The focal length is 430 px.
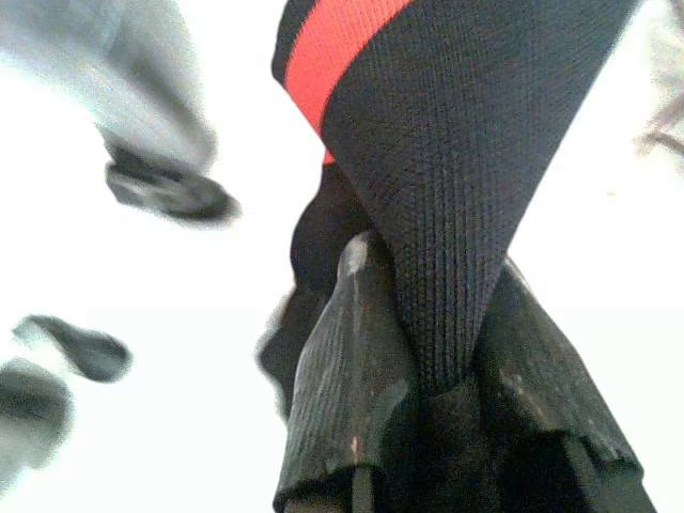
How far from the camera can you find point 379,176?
6.7 cm

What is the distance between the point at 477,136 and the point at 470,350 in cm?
3.1

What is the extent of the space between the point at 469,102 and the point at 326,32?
0.03 m

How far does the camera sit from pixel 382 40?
2.80 inches

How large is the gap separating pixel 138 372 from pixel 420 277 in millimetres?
643

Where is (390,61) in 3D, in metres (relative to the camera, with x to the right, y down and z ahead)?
(0.008, -0.031, 0.069)

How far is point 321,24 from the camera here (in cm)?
7.9

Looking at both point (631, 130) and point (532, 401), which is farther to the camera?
point (631, 130)

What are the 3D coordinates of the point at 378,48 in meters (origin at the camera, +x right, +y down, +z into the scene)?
(0.006, -0.034, 0.071)

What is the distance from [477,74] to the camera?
63 mm

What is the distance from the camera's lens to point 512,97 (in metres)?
0.06

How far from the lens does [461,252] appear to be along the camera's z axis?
0.197 ft

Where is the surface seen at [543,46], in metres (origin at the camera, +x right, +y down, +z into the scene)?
(0.031, -0.032, 0.066)

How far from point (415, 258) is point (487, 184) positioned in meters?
0.01

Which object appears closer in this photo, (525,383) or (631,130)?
(525,383)

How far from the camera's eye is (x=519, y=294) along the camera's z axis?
0.204 ft

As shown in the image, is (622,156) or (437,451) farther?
(622,156)

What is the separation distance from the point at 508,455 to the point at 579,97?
55 millimetres

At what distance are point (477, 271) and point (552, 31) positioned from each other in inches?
1.58

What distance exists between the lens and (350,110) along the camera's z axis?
74mm

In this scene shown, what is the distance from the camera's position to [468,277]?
2.38 inches
